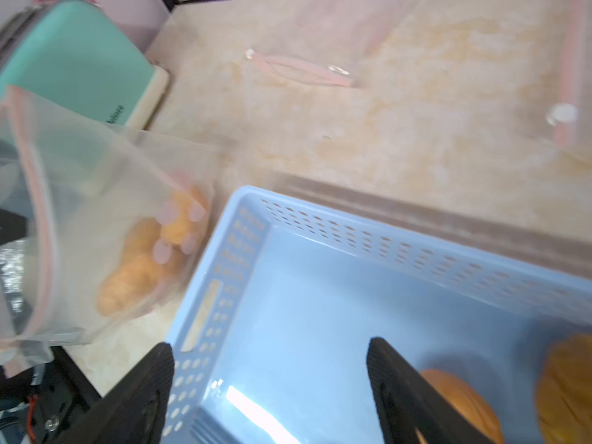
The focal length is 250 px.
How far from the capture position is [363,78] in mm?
362

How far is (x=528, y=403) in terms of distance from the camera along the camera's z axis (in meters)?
0.212

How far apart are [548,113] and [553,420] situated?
261 mm

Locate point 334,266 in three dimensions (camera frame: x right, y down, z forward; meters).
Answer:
(0.041, 0.045, 0.282)

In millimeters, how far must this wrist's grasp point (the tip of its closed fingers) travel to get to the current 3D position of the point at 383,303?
189

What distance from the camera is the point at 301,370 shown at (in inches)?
10.10

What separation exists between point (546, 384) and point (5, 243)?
0.403 m

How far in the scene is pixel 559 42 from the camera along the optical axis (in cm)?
30.3

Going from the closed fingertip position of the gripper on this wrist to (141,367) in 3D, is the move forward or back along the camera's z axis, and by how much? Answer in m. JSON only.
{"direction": "back", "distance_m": 0.020}

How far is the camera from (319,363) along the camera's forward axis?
0.836 feet

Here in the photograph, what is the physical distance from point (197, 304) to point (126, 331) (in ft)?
0.616

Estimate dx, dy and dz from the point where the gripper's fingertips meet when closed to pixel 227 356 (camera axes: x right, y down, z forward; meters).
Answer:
(-0.069, 0.094, 0.182)

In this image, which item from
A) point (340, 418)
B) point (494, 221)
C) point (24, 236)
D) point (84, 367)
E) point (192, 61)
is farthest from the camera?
point (192, 61)

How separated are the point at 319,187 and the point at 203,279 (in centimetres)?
17.6

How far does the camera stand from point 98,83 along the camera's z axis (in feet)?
1.203

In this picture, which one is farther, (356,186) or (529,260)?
(356,186)

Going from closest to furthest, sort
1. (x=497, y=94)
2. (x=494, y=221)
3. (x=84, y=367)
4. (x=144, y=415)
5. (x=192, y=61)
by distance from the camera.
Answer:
(x=144, y=415), (x=494, y=221), (x=497, y=94), (x=84, y=367), (x=192, y=61)

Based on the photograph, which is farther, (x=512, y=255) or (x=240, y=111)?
(x=240, y=111)

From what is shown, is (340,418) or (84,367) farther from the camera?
(84,367)

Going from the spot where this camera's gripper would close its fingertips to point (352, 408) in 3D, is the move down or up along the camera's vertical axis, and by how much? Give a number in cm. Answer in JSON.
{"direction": "down", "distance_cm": 10.9}

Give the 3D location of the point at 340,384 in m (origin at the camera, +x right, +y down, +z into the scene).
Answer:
(0.041, 0.142, 0.245)

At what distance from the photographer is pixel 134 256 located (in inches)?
9.43

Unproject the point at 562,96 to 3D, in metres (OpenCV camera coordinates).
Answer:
(0.271, -0.121, 0.283)

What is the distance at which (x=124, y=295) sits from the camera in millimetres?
234

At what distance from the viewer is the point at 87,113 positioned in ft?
1.196

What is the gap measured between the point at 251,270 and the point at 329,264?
0.298ft

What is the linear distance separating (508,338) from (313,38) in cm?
45.2
